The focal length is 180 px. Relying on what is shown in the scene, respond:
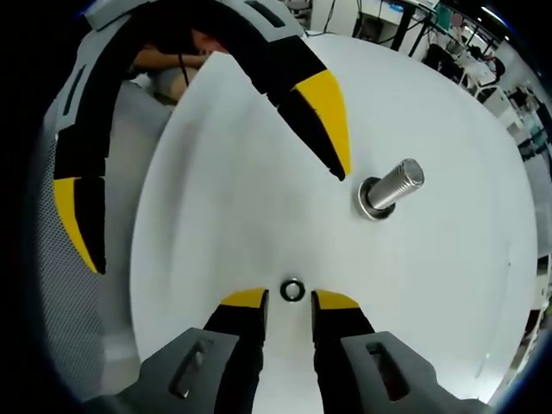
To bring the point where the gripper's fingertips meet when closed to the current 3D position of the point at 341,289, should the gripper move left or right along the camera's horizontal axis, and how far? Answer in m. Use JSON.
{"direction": "right", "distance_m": 0.043}

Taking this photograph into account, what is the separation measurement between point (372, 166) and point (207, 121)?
7.15 inches

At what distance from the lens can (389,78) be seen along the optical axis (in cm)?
20.0

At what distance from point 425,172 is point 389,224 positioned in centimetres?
8.7

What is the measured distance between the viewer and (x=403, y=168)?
0.280ft

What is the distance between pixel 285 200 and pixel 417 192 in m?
0.14

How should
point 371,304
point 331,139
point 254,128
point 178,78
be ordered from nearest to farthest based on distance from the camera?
1. point 331,139
2. point 371,304
3. point 254,128
4. point 178,78

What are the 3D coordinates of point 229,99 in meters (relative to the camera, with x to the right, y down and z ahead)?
(-0.063, -0.134, 0.184)

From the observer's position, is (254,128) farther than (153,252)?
Yes

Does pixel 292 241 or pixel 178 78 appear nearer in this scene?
pixel 292 241

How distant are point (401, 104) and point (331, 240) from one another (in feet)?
0.71

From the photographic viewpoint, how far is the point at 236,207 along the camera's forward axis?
0.15m

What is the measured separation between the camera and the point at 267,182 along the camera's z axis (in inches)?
6.08

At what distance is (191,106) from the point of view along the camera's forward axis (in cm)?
18.5

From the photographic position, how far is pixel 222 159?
0.530ft

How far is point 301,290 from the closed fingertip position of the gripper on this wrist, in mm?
12

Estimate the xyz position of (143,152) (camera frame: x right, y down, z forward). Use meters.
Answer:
(-0.167, -0.071, 0.165)

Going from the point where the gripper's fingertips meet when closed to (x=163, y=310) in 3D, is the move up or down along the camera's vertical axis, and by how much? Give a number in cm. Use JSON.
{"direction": "down", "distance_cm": 3.2}

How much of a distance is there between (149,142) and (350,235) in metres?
0.24

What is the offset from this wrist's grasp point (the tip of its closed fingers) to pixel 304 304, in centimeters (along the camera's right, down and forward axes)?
(1.3, 1.1, 0.3)

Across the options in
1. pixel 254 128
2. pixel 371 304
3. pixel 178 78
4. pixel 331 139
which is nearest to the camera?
pixel 331 139

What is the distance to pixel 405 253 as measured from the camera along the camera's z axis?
5.33 inches

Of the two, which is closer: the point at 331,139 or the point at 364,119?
the point at 331,139

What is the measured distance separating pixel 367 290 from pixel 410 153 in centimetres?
15.4

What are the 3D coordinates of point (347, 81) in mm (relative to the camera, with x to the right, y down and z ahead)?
(88, -177, 192)

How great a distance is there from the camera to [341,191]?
15.1 centimetres

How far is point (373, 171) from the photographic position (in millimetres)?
156
